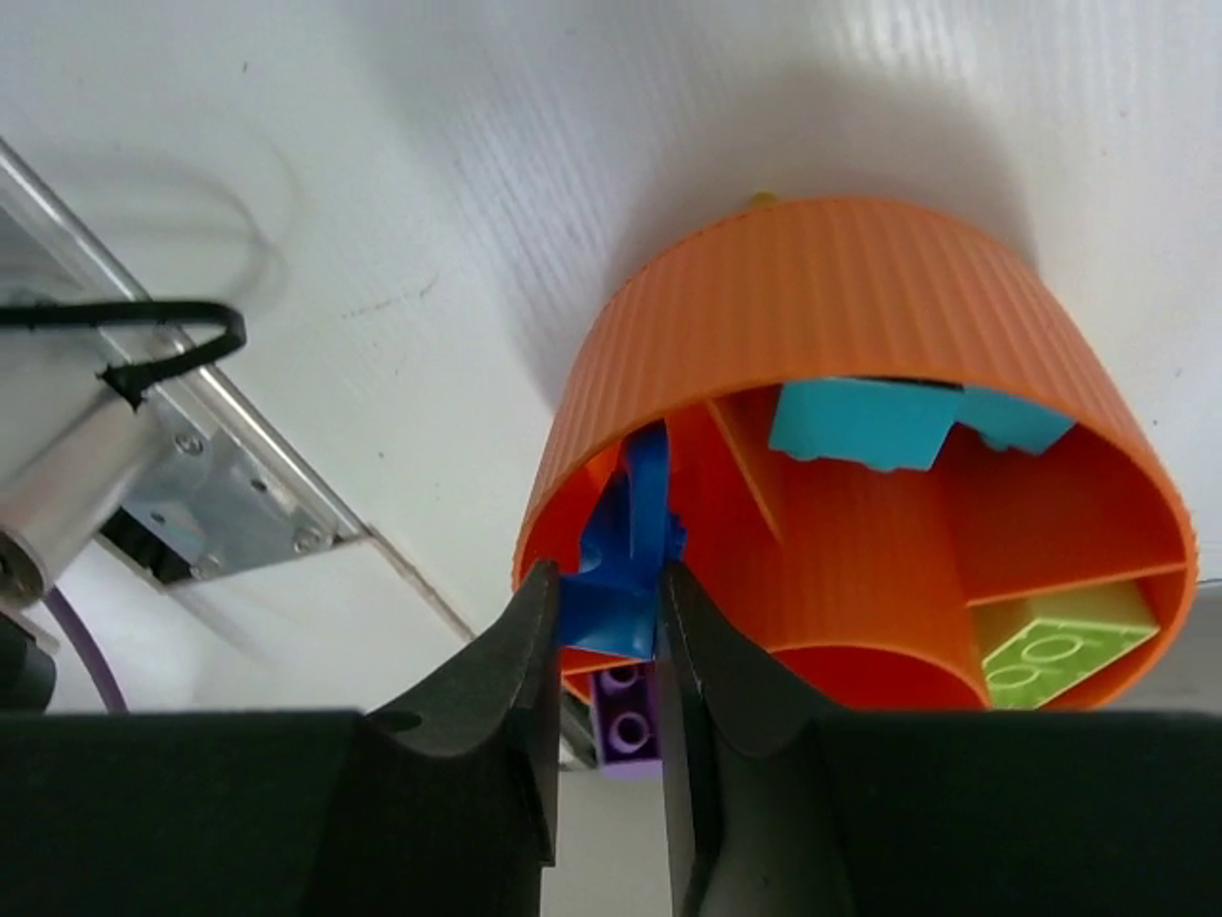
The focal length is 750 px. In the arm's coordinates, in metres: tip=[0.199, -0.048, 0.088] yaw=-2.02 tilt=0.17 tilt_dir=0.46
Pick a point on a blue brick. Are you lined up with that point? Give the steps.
Blue brick: pixel (646, 501)
Spot straight below the gripper: (610, 577)
Error right in the picture: about 0.006 m
Error up in the picture: about 0.017 m
Picture right, in the arm's axes = (cos(yaw), sin(yaw)) = (cos(-2.02), sin(-2.02)) = (-0.434, -0.901)
Picture up, in the arm's axes = (-sin(yaw), cos(yaw)) = (0.901, -0.434)
Move = error right * picture right + error up * picture up = 0.006 * (-0.434, -0.901) + 0.017 * (0.901, -0.434) = (0.013, -0.013) m
Target = tip + move = (0.199, -0.048) + (0.013, -0.013) = (0.212, -0.061) m
Length of the move = sqrt(0.013^2 + (-0.013)^2) = 0.018 m
Lined up (within 0.02 m)? 0.018 < 0.02, so yes
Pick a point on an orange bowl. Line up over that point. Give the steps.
Orange bowl: pixel (842, 287)
Spot straight below the gripper: (610, 577)
Error right in the picture: about 0.040 m
Error up in the picture: about 0.045 m
Picture right, in the arm's axes = (cos(yaw), sin(yaw)) = (cos(-2.02), sin(-2.02)) = (-0.434, -0.901)
Picture up, in the arm's axes = (-sin(yaw), cos(yaw)) = (0.901, -0.434)
Move = error right * picture right + error up * picture up = 0.040 * (-0.434, -0.901) + 0.045 * (0.901, -0.434) = (0.023, -0.056) m
Target = tip + move = (0.199, -0.048) + (0.023, -0.056) = (0.222, -0.104) m
Length of the move = sqrt(0.023^2 + (-0.056)^2) = 0.061 m
Lined up already (within 0.02 m)? 0.061 >= 0.02, so no
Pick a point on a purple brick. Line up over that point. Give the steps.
Purple brick: pixel (629, 715)
Spot straight below the gripper: (610, 577)
Error right in the picture: about 0.005 m
Error up in the picture: about -0.039 m
Picture right, in the arm's axes = (cos(yaw), sin(yaw)) = (cos(-2.02), sin(-2.02)) = (-0.434, -0.901)
Picture up, in the arm's axes = (-sin(yaw), cos(yaw)) = (0.901, -0.434)
Move = error right * picture right + error up * picture up = 0.005 * (-0.434, -0.901) + (-0.039) * (0.901, -0.434) = (-0.037, 0.012) m
Target = tip + move = (0.199, -0.048) + (-0.037, 0.012) = (0.162, -0.036) m
Length of the move = sqrt((-0.037)^2 + 0.012^2) = 0.039 m
Lined up already (within 0.02 m)? 0.039 >= 0.02, so no
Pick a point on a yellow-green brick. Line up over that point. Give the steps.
Yellow-green brick: pixel (1049, 640)
Spot straight below the gripper: (610, 577)
Error right in the picture: about 0.097 m
Error up in the picture: about -0.024 m
Picture right, in the arm's axes = (cos(yaw), sin(yaw)) = (cos(-2.02), sin(-2.02)) = (-0.434, -0.901)
Picture up, in the arm's axes = (-sin(yaw), cos(yaw)) = (0.901, -0.434)
Move = error right * picture right + error up * picture up = 0.097 * (-0.434, -0.901) + (-0.024) * (0.901, -0.434) = (-0.064, -0.077) m
Target = tip + move = (0.199, -0.048) + (-0.064, -0.077) = (0.135, -0.125) m
Length of the move = sqrt((-0.064)^2 + (-0.077)^2) = 0.100 m
Lined up already (within 0.02 m)? 0.100 >= 0.02, so no
